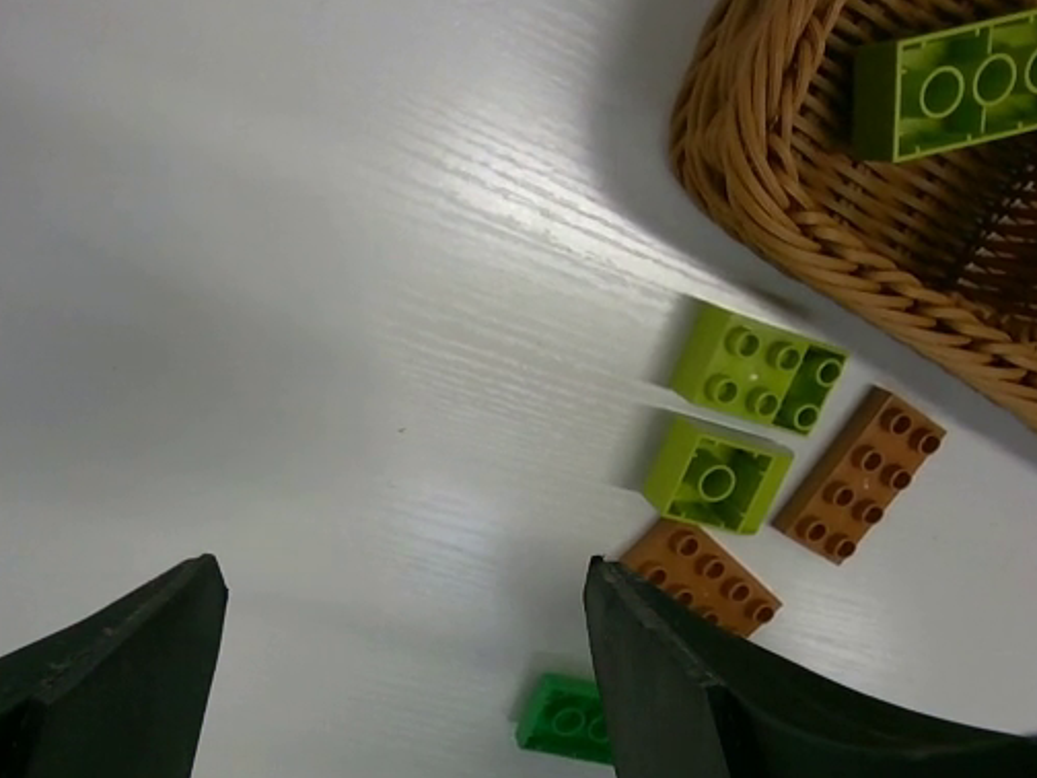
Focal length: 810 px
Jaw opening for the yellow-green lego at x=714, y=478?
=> 4.3cm
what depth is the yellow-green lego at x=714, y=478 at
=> 28.0cm
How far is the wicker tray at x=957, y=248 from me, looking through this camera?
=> 26.8cm
